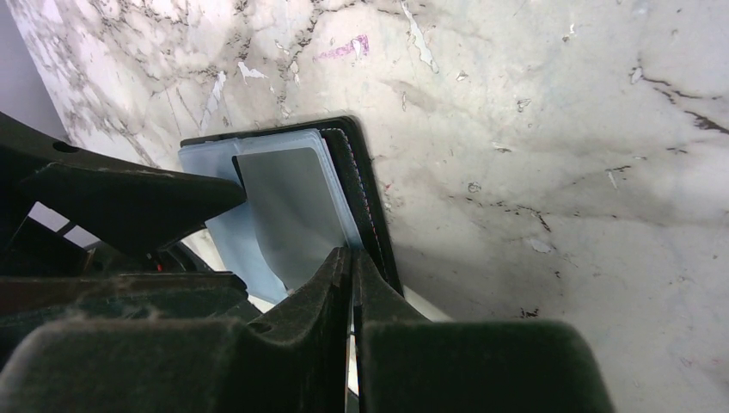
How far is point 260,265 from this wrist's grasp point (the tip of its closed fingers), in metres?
0.08

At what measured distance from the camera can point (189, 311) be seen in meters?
0.15

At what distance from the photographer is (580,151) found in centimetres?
8.3

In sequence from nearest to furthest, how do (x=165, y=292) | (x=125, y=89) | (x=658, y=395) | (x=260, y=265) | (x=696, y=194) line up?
(x=696, y=194) → (x=658, y=395) → (x=165, y=292) → (x=260, y=265) → (x=125, y=89)

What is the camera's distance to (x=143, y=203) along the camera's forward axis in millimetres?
178

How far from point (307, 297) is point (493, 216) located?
56mm

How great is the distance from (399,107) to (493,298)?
6.6 centimetres

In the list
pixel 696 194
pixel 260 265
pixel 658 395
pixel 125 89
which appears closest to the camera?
pixel 696 194

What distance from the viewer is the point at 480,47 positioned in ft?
0.29

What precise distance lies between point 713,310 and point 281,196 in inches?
5.68

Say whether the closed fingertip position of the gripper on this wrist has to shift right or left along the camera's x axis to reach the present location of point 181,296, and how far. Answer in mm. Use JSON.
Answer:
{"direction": "left", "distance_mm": 64}

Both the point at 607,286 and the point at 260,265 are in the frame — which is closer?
the point at 607,286

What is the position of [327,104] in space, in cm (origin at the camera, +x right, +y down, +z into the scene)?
(-1.4, -3.7, 13.2)

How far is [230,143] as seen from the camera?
0.588 ft

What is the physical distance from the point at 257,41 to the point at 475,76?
0.304ft

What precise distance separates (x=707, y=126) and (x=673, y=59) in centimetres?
1.4

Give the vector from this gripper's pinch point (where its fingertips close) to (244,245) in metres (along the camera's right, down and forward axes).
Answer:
(-0.064, 0.002, 0.062)

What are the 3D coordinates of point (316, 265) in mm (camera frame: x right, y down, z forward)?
(-23, 26, 170)

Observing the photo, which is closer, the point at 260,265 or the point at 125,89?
the point at 260,265

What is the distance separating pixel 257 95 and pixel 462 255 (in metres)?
0.11

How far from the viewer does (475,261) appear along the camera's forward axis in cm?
11.7

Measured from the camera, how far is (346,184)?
136mm

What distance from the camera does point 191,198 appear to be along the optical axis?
0.18 meters

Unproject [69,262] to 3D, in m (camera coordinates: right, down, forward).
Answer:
(-0.151, 0.028, 0.187)

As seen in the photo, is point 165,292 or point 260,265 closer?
point 165,292

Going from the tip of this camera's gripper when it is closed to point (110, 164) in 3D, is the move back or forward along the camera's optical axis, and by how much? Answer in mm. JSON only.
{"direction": "forward", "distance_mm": 20}

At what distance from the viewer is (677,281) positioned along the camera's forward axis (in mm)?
81
